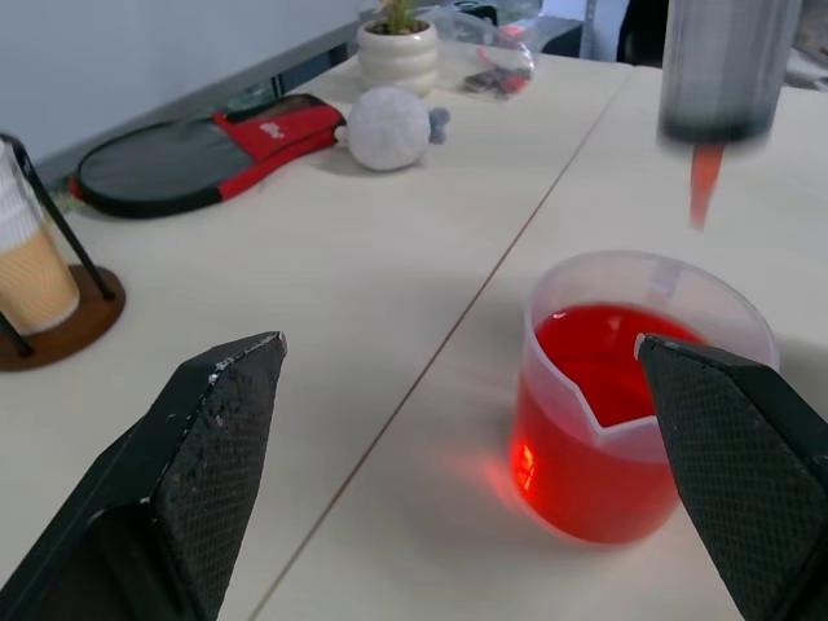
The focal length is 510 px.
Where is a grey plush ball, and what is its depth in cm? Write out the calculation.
Location: (387, 128)
Edges: (373, 171), (414, 93)
Apparent span = √((414 - 373)² + (171 - 93)²) = 88 px
Physical span ≈ 8.0 cm
Distance = focal length × physical span / apparent span = 510 × 8.0 / 88 = 46.4 cm
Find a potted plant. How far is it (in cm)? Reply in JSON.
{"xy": [397, 51], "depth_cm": 56.1}
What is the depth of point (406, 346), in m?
0.324
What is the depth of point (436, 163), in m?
0.492
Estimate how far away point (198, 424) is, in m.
0.066
